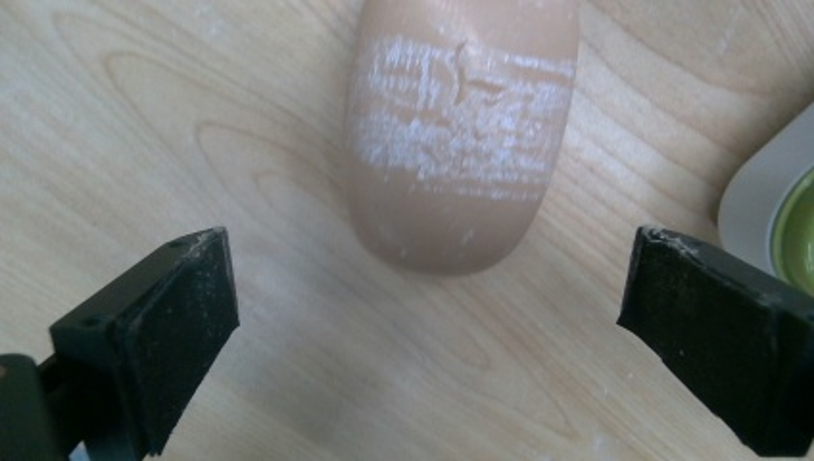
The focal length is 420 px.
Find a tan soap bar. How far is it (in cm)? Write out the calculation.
Location: (461, 135)
Opposite edges: (348, 137), (561, 137)
Size in pixels = 561 - 348 = 213 px
True size ~ 5.4 cm
Depth = focal length * true size / size in pixels = 420 * 5.4 / 213 = 10.6 cm
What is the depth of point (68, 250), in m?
0.134
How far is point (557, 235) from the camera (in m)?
0.138
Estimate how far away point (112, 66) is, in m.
0.118
